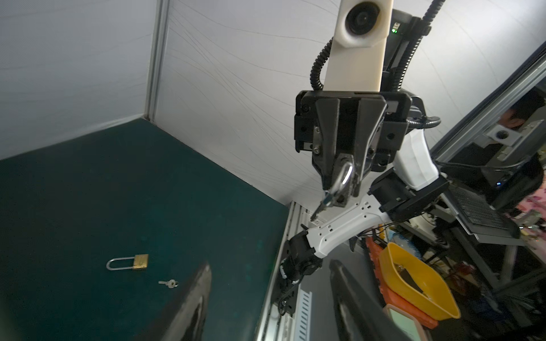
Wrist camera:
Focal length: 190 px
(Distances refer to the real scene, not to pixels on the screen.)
Q: How far does pixel (x=180, y=14) sit from pixel (x=92, y=228)?
A: approximately 0.673m
Q: Between pixel (x=46, y=152) and pixel (x=180, y=14), how much farther out is the latter?
A: approximately 0.141m
Q: What's the camera depth reading for pixel (x=403, y=285)?
A: approximately 0.602m
Q: What depth does the camera see pixel (x=92, y=228) at?
A: approximately 0.444m
